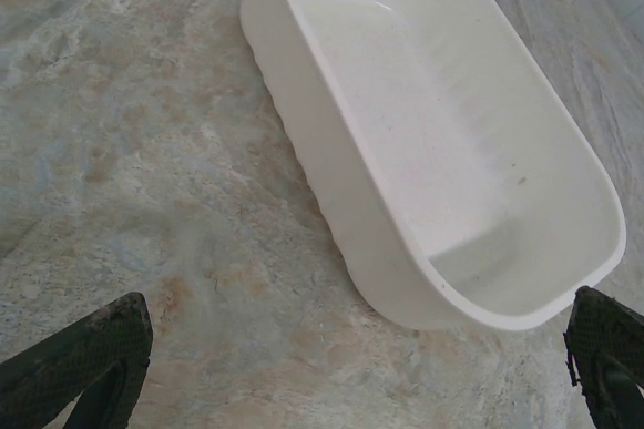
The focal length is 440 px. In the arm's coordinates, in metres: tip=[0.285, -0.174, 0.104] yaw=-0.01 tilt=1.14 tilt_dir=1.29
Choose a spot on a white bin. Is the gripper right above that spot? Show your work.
White bin: pixel (469, 202)
Going straight down, the gripper lands at: (232, 373)
Error right in the image ≈ 0.134 m
Error up in the image ≈ 0.108 m
Image right, in the arm's axes = (cos(yaw), sin(yaw)) = (cos(-0.01), sin(-0.01)) = (1.000, -0.010)
Image up, in the arm's axes = (-sin(yaw), cos(yaw)) = (0.010, 1.000)
Move = error right · image right + error up · image up = 0.134 · (1.000, -0.010) + 0.108 · (0.010, 1.000) = (0.135, 0.107) m
Goal = tip + move = (0.285, -0.174) + (0.135, 0.107) = (0.420, -0.067) m
Length of the move = √(0.135² + 0.107²) = 0.172 m
Lined up (within 0.02 m)? 0.172 ≥ 0.02, so no
